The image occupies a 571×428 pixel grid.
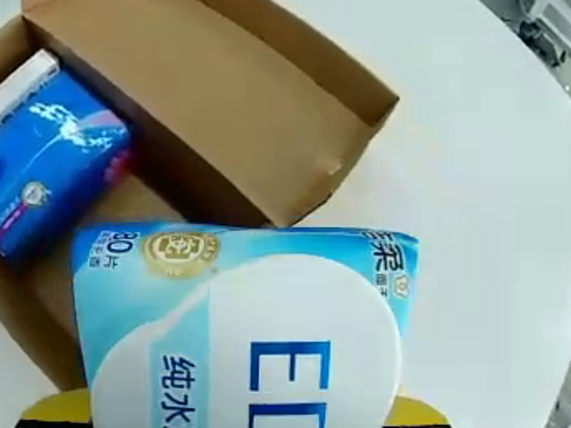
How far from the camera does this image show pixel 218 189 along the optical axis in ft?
0.72

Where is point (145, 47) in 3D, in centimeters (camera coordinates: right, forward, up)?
(-10.1, 23.1, 13.1)

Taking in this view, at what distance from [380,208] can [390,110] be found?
10.0 centimetres

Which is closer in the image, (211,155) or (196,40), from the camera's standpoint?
(211,155)

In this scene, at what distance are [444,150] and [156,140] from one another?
1.038 feet

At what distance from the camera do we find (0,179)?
0.617 ft

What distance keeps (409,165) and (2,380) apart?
1.456 ft

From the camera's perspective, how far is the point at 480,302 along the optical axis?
1.087ft

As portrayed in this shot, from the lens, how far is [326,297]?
7.2 cm

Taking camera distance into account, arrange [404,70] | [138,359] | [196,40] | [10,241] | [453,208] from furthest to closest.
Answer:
[404,70] → [453,208] → [196,40] → [10,241] → [138,359]

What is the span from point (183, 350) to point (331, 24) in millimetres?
440

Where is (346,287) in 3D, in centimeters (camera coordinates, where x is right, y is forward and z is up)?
(1.3, 7.3, -1.6)

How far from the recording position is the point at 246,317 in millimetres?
69

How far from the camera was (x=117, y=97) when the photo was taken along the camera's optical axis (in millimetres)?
211

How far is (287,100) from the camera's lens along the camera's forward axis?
0.26 m

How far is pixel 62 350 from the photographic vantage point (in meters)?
0.18

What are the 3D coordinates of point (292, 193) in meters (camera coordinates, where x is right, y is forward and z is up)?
(0.005, 0.217, 0.013)

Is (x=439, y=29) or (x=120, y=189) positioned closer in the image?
(x=120, y=189)

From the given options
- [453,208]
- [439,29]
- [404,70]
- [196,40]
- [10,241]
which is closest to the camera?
[10,241]

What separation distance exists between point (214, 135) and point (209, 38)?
112mm

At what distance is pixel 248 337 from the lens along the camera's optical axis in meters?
0.07

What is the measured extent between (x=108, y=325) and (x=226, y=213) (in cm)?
16.8

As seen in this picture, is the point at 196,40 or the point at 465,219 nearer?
the point at 196,40
